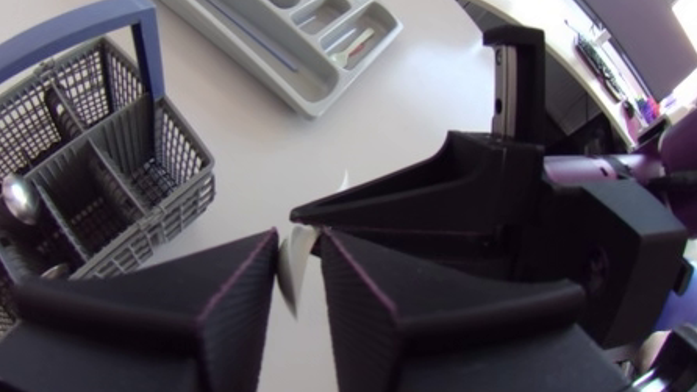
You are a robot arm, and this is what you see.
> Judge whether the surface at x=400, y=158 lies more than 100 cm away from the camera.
No.
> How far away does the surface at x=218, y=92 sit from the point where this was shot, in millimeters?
Approximately 372 mm.
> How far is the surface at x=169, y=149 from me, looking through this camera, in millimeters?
It's 259 mm away.
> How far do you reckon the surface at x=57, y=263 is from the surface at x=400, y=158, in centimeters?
Straight line: 40.8 cm.
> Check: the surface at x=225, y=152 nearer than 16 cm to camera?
No.
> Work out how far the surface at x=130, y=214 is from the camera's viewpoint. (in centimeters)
The depth is 20.9 cm.
